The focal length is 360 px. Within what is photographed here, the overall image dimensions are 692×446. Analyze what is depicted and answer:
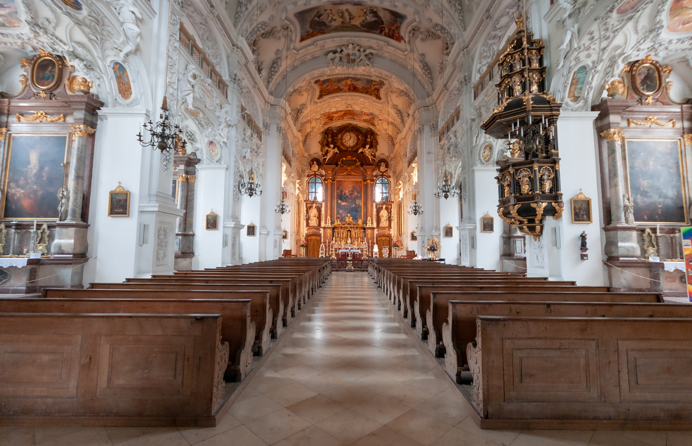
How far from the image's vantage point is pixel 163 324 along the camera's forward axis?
2492 millimetres

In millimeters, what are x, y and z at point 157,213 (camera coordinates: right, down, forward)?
(-3719, -197, 7139)

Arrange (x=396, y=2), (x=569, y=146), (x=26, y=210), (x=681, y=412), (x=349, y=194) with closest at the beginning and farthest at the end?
(x=681, y=412) < (x=569, y=146) < (x=26, y=210) < (x=396, y=2) < (x=349, y=194)

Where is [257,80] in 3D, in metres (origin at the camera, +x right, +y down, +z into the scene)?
(-3.70, -5.95, 14.94)

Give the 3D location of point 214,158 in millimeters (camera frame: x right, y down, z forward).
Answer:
(-4247, -2084, 11610)

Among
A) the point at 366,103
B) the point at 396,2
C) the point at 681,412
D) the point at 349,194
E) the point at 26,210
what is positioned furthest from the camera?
the point at 349,194

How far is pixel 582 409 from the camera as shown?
2.41 metres

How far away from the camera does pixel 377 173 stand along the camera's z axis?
2896 cm

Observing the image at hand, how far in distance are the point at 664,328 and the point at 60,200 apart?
31.5 feet

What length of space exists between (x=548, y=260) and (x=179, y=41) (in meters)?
9.26

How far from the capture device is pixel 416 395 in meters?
2.97

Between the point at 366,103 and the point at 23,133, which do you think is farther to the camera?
the point at 366,103

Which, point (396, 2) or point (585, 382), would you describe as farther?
point (396, 2)

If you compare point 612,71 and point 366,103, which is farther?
point 366,103

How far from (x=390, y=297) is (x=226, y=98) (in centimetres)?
821

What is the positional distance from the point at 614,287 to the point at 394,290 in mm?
3916

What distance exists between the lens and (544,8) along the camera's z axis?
285 inches

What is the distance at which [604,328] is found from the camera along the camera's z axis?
245cm

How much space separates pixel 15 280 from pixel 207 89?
6323 mm

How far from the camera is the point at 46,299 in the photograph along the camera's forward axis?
322 centimetres

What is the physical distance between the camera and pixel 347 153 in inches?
1151

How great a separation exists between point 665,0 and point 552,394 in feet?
24.6

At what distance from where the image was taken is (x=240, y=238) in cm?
1425
